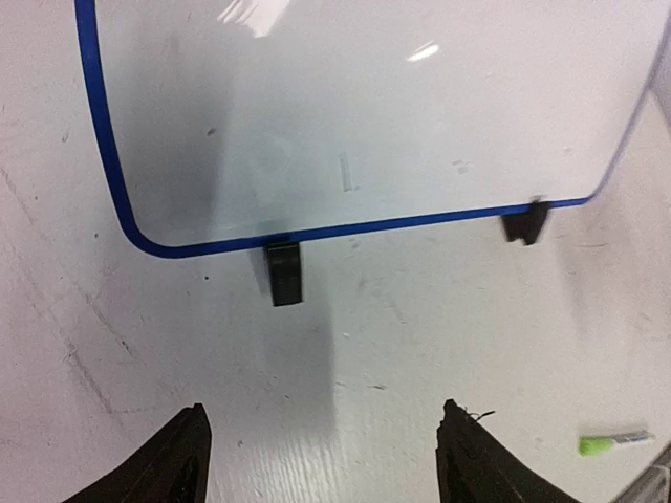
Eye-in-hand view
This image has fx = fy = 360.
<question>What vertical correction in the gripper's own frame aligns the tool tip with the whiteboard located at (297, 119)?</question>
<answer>Up by 76 mm</answer>
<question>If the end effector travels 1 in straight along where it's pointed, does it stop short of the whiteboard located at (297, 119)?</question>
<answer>Yes</answer>
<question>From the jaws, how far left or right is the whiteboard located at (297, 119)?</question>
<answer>Left by 11 mm</answer>
